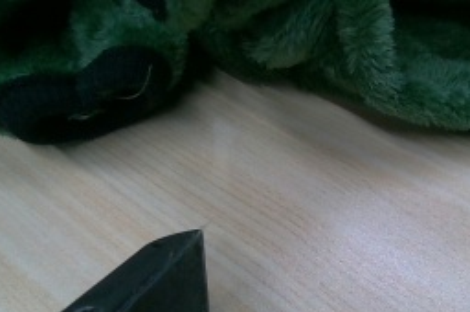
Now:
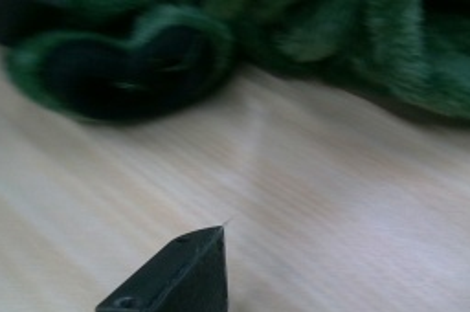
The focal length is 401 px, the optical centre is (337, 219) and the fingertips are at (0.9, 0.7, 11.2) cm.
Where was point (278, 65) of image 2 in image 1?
[247, 71]
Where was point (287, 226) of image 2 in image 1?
[255, 234]
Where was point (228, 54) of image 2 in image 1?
[186, 68]
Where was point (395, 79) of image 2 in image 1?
[369, 90]
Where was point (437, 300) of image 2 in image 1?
[413, 309]
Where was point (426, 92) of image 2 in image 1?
[401, 103]
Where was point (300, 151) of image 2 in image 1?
[270, 157]
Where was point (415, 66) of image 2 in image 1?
[388, 77]
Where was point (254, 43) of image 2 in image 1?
[221, 50]
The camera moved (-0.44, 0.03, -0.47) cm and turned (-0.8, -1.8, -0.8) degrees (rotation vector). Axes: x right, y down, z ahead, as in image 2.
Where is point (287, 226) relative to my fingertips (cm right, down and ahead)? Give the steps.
Match in image 1: (255, 234)
Lens distortion: small
Corrected for the turn = (255, 234) rotated by (0.8, 1.8, 0.8) degrees = (268, 227)
Parallax in x = 268 − 287 = -19 px
Pixels from centre = 268 − 337 = -69 px
Depth = (focal length × move right − pixels from centre × move ahead) / parallax = (401 × (-0.44) − (-69) × (-0.47)) / (-19) = (-176.44 − 32.43) / (-19) = -208.87 / (-19) = 11.0 cm
Right of the camera = (x − centre x) × depth / focal length = (287 − 337) × 11.0 / 401 = -1.4 cm
Down from the camera = (y − centre y) × depth / focal length = (226 − 219) × 11.0 / 401 = 0.2 cm
Offset = (right, down, depth) − fingertips = (-1.4, 0.2, 11.0) − (0.9, 0.7, 11.2) = (-2.3, -0.5, -0.2) cm
Between the fingers? maybe
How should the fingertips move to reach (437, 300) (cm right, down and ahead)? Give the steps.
Match in image 1: (413, 309)
Lens distortion: small
Corrected for the turn = (413, 309) rotated by (0.8, 1.8, 0.8) degrees = (425, 305)
Parallax in x = 425 − 437 = -12 px
Pixels from centre = 425 − 337 = 88 px
Depth = (focal length × move right − pixels from centre × move ahead) / parallax = (401 × (-0.44) − 88 × (-0.47)) / (-12) = (-176.44 − (-41.36)) / (-12) = -135.08 / (-12) = 11.3 cm
Right of the camera = (x − centre x) × depth / focal length = (437 − 337) × 11.3 / 401 = 2.8 cm
Down from the camera = (y − centre y) × depth / focal length = (300 − 219) × 11.3 / 401 = 2.3 cm
Offset = (right, down, depth) − fingertips = (2.8, 2.3, 11.3) − (0.9, 0.7, 11.2) = (1.9, 1.6, 0.1) cm
Between the fingers? maybe
